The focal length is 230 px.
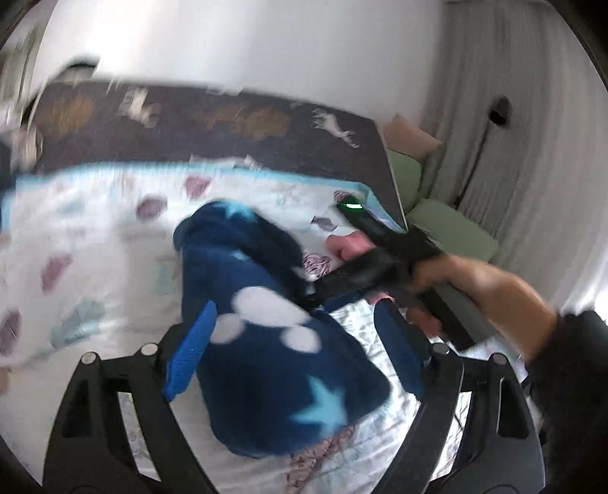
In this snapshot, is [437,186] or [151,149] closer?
[151,149]

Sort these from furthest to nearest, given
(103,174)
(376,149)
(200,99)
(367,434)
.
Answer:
(376,149) > (200,99) > (103,174) > (367,434)

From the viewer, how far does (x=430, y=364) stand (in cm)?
7.0

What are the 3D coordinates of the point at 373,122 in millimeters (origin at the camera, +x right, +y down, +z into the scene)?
(515, -846, 1379)

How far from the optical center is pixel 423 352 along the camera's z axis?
7.4 centimetres

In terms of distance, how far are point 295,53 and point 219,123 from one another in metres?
0.639

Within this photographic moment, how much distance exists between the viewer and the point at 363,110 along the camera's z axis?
1330mm

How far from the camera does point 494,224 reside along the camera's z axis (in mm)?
953

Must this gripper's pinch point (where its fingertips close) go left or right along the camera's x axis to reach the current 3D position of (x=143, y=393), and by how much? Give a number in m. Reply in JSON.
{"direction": "left", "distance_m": 0.050}

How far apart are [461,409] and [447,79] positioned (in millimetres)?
1935

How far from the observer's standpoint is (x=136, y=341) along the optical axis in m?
0.267

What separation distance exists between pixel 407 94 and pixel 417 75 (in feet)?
0.667

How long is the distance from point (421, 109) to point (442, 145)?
0.380m

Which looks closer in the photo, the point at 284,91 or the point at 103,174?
the point at 103,174

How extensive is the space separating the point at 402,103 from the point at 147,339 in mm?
1884

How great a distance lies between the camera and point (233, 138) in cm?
96.4

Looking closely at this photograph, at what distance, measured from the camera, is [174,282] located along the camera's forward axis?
395 millimetres

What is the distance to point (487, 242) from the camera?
0.915 m

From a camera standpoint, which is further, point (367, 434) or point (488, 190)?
point (488, 190)

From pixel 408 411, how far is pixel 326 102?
1.500 metres

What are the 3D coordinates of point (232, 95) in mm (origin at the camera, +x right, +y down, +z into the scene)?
(-347, -797, 1016)

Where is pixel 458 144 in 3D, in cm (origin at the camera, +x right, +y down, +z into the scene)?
(105.4, -67.1, 116.1)

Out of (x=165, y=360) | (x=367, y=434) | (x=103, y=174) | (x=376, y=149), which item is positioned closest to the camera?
(x=165, y=360)

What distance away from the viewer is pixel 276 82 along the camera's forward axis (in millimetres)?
1080

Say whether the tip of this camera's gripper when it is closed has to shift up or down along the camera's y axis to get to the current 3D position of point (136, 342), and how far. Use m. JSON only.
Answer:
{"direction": "down", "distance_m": 0.107}

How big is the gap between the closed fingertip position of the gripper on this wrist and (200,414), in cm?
21.9

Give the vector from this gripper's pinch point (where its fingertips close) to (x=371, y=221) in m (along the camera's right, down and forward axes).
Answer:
(0.100, -0.069, 0.177)
